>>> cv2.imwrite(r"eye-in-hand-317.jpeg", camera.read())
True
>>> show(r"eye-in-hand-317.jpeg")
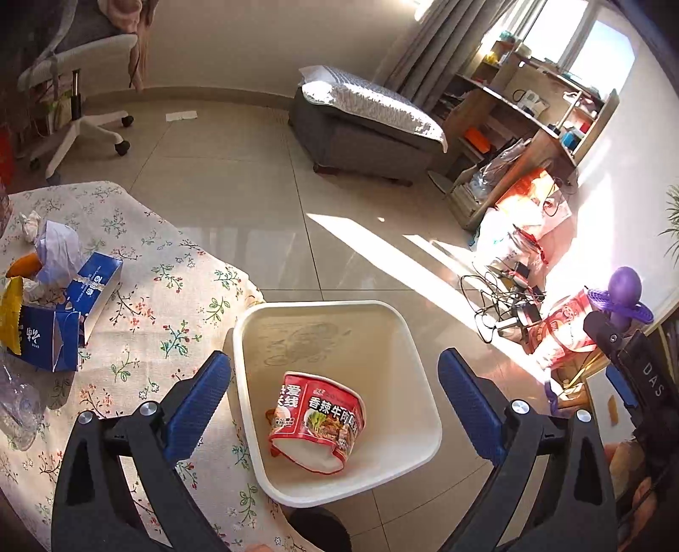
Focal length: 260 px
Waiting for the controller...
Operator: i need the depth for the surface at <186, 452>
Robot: 61 millimeters
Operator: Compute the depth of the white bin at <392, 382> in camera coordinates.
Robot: 348 millimeters
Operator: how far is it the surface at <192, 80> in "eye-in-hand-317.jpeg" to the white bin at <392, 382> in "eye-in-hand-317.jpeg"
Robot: 1777 millimeters
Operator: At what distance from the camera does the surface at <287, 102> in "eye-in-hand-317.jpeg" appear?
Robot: 1337 millimeters
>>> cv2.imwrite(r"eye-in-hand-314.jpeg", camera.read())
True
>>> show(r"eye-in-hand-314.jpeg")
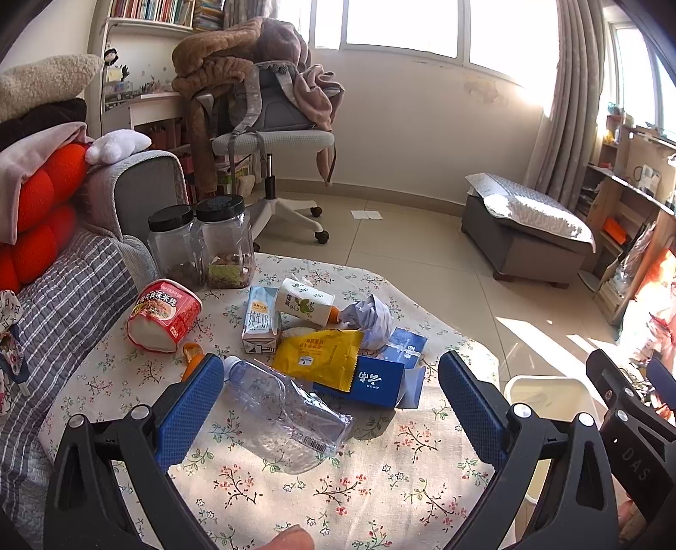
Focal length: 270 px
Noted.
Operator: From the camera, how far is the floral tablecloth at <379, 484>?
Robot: 218 millimeters
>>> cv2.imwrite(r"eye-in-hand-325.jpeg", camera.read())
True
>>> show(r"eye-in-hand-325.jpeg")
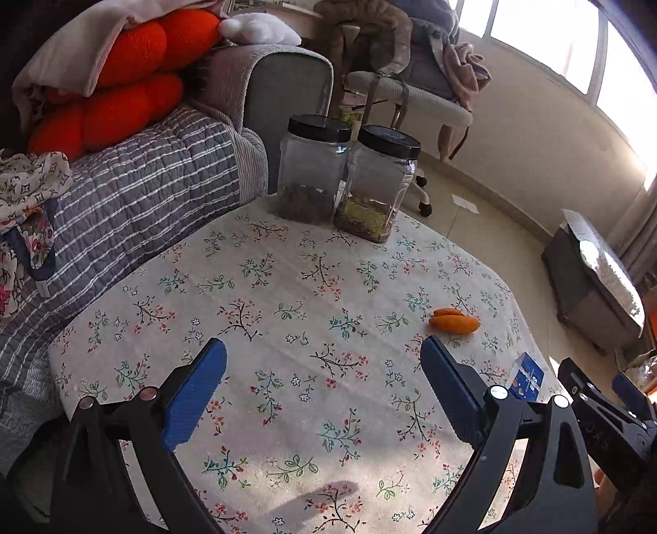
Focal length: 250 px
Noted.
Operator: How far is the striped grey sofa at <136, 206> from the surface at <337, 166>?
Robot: 274 millimeters
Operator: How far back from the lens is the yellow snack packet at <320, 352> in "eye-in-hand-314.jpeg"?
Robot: 314 millimeters
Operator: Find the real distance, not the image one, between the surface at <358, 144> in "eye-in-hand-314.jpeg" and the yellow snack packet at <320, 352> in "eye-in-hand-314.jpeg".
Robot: 1635 millimeters
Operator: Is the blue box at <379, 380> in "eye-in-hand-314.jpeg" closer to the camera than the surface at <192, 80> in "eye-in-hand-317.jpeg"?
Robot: yes
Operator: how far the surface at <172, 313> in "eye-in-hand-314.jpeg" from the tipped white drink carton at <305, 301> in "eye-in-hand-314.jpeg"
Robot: 201 millimeters
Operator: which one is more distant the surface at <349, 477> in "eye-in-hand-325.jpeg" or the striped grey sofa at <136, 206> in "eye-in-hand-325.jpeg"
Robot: the striped grey sofa at <136, 206> in "eye-in-hand-325.jpeg"
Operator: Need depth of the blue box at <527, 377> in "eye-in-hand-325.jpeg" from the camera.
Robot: 239 millimeters
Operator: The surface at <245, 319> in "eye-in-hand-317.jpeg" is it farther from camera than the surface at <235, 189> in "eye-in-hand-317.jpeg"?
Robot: no
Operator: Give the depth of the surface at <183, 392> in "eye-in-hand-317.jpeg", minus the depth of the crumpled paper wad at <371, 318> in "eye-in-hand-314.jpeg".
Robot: -278 millimeters
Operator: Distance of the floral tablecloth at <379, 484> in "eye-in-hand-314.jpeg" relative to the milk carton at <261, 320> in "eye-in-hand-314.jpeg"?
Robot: 283 millimeters
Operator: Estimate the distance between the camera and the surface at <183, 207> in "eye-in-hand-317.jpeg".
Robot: 662 millimeters
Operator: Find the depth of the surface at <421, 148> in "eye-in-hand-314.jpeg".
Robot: 1541 millimeters
